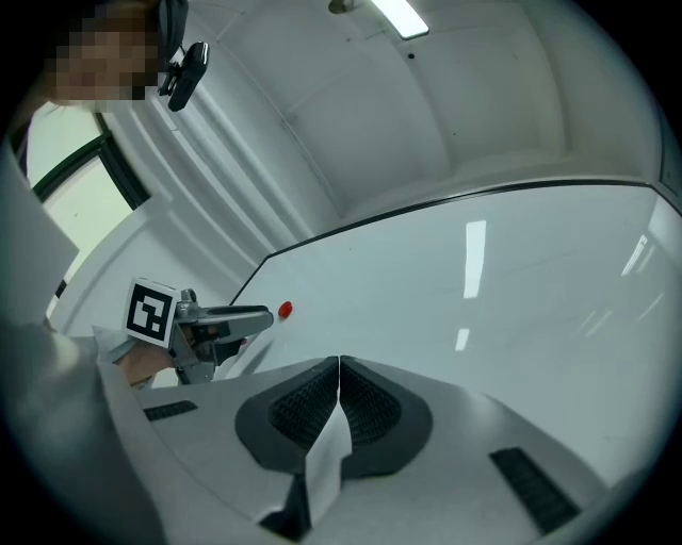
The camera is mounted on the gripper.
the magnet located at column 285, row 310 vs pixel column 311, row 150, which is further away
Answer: Pixel column 311, row 150
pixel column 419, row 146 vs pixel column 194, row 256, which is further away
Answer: Pixel column 419, row 146
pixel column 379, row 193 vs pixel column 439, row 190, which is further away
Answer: Pixel column 379, row 193
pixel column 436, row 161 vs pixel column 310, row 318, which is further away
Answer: Pixel column 436, row 161
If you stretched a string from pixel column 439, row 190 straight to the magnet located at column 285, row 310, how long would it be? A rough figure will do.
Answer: About 1.7 m
